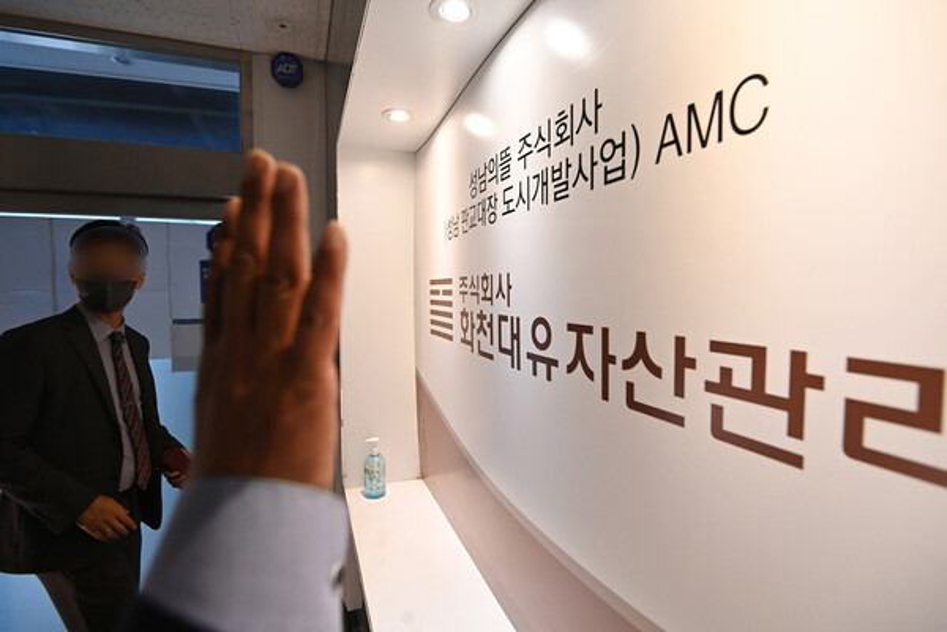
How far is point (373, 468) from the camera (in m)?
1.387
